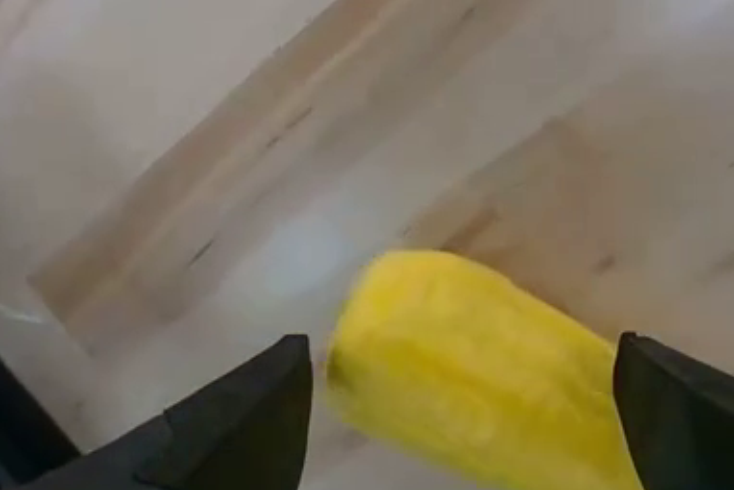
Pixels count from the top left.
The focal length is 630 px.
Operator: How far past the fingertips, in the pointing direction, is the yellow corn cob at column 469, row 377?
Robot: ~8 mm
